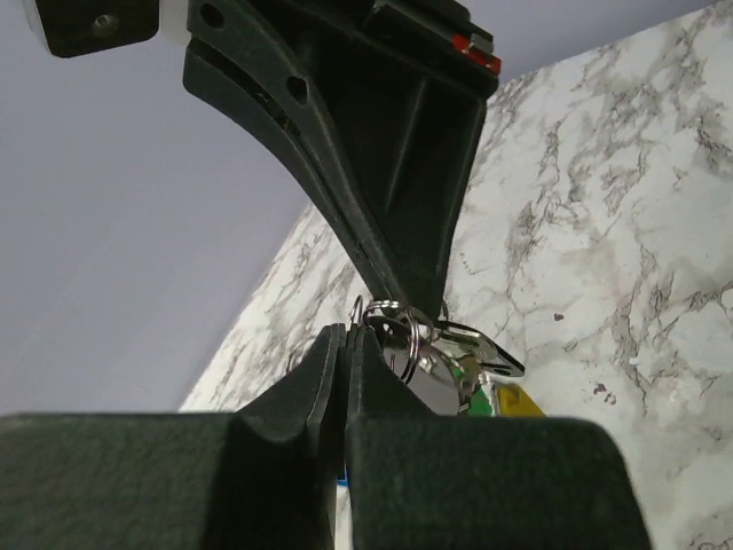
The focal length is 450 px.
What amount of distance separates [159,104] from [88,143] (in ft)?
0.432

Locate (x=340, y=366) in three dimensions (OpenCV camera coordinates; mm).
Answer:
(-8, 22, 116)

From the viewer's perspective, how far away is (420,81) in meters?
0.150

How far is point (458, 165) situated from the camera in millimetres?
156

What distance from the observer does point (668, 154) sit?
0.441m

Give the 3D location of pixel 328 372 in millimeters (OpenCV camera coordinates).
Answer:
(-10, 21, 102)

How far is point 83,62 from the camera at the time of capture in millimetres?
639

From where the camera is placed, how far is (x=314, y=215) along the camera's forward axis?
0.860 m

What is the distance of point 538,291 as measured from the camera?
0.435 m

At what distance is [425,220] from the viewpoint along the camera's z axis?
0.150 m

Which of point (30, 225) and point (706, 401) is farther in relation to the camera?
point (30, 225)

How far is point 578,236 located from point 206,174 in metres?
0.607

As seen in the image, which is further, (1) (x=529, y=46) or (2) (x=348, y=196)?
(1) (x=529, y=46)

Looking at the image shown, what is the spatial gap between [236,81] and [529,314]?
0.351 m

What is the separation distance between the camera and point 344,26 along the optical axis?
0.139m

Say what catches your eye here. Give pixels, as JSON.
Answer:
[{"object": "keyring", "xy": [391, 325]}]

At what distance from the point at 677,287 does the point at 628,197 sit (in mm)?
120

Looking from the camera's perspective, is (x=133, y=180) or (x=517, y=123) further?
(x=133, y=180)
